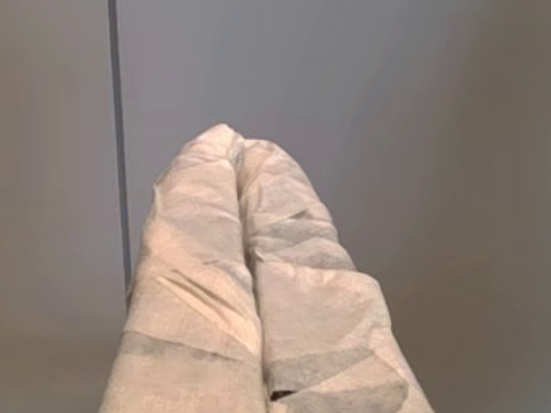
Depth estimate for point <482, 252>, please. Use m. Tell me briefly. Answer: Point <482, 252> has a depth from the camera of 0.646 metres.
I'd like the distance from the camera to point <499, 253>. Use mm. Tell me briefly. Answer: The distance from the camera to point <499, 253> is 647 millimetres.
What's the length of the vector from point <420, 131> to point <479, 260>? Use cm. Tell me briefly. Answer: The distance separating point <420, 131> and point <479, 260> is roughly 12.7 centimetres.
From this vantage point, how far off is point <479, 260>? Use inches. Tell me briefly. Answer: From where the picture was taken, point <479, 260> is about 25.6 inches away.
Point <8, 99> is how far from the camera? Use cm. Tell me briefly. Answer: The estimated depth of point <8, 99> from the camera is 52.5 centimetres.
